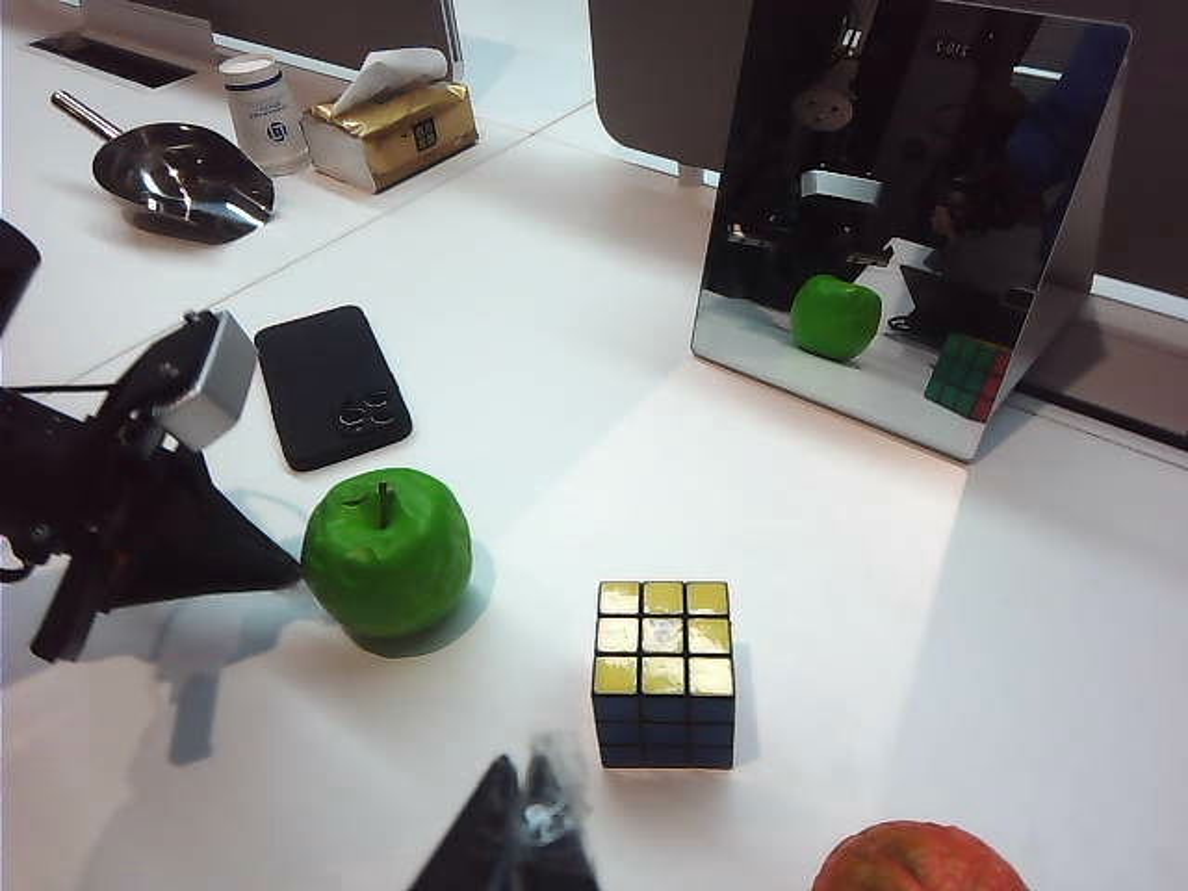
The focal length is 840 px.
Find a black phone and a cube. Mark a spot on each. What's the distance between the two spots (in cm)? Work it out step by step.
Black phone: pixel (336, 398), depth ≈ 56.2 cm
Cube: pixel (661, 687), depth ≈ 33.4 cm
Gap across the image ≈ 23.7 cm
Depth gap = 56.2 − 33.4 = 22.8 cm
Straight-line distance = √(gap across the image² + depth gap²) = √(23.7² + 22.8²) = 32.9 cm
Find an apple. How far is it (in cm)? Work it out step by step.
Pixel: (385, 548)
Edges: (303, 553), (470, 553)
Span in the image = 470 − 303 = 167 px
Physical span ≈ 7.7 cm
Distance = focal length × physical span / span in the image = 840 × 7.7 / 167 = 38.7 cm
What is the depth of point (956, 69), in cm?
42.9
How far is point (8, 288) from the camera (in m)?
0.329
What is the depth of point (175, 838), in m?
0.362
